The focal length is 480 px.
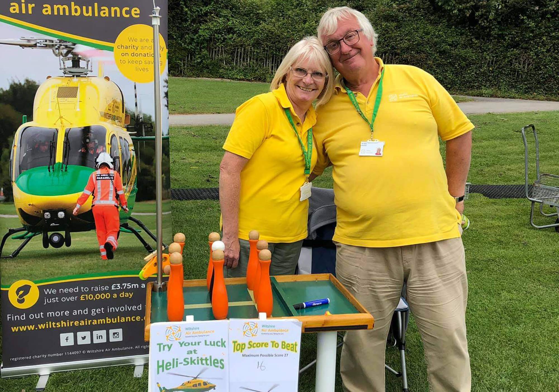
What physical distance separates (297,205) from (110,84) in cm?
115

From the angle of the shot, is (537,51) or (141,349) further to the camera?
(537,51)

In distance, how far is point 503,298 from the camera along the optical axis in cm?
394

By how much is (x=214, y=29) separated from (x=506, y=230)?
13410 millimetres

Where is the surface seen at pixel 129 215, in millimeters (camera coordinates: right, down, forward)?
(-821, 105, 2658)

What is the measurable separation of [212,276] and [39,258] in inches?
50.3

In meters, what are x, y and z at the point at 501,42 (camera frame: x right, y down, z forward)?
(7.64, -5.26, 16.66)

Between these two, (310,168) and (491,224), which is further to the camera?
(491,224)

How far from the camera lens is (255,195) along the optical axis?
7.01 ft

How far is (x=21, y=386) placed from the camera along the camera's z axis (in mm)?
2715

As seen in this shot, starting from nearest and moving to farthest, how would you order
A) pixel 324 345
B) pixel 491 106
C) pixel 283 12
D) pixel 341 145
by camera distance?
pixel 324 345, pixel 341 145, pixel 491 106, pixel 283 12

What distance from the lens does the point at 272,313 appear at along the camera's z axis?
1.73 m

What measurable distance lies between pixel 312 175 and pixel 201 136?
6.74m

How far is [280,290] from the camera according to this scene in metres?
1.90

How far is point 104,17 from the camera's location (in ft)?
7.89

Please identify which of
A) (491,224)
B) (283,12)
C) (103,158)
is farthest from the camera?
(283,12)

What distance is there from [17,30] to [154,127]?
0.77 m

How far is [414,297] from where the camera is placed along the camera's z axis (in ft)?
7.14

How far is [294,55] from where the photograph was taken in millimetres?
2062

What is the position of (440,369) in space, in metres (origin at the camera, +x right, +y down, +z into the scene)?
(0.73, 0.78, 2.18)

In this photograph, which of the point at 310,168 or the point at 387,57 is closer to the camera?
the point at 310,168

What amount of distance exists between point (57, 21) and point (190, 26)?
51.0 feet

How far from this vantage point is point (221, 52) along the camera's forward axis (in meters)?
16.4
